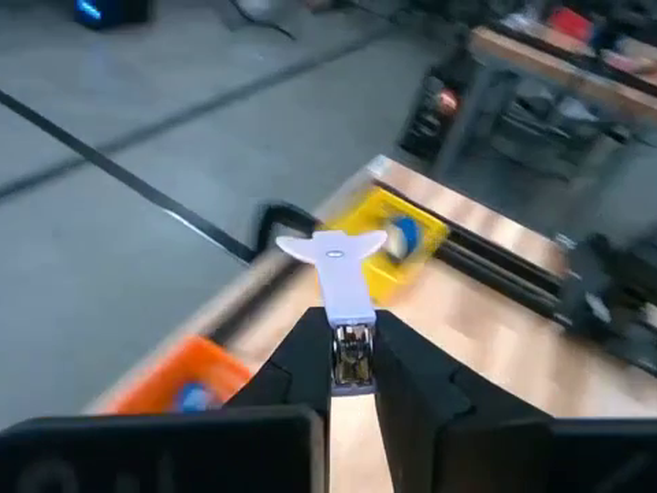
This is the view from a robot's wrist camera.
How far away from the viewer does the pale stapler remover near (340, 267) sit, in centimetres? It's roughly 11 centimetres from the lens.
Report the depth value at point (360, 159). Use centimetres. It's about 243 centimetres away.
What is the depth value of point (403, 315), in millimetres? Roughly 544 millimetres from the viewpoint.
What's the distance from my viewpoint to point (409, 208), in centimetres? Somewhere near 61 centimetres.
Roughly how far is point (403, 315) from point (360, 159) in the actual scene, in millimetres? It comes to 1972 millimetres.
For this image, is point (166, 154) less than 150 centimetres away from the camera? no
